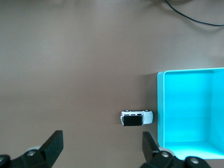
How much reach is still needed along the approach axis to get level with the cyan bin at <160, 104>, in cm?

About 33.1 centimeters

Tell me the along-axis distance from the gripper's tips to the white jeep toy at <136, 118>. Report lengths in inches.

About 13.5 inches

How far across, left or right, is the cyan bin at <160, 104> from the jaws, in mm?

191 millimeters to the right

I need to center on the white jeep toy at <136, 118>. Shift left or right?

Right

